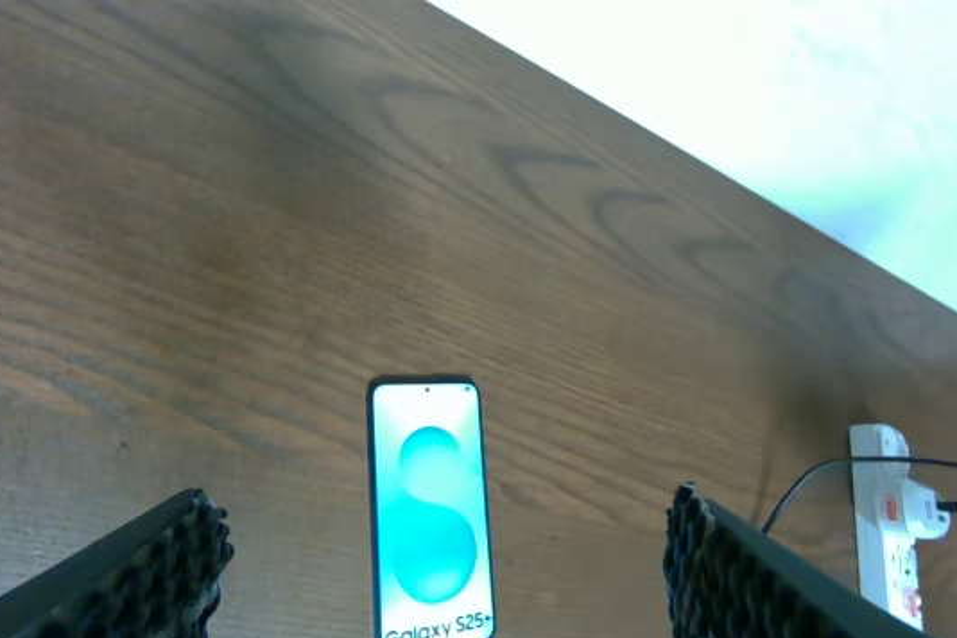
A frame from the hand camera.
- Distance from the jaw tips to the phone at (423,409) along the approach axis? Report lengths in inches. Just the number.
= 9.0
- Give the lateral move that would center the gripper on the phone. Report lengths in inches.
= 0.7 to the left
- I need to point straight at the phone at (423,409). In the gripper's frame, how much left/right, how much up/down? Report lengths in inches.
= 0.7 to the left and 5.2 down
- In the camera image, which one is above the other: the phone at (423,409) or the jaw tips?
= the phone at (423,409)
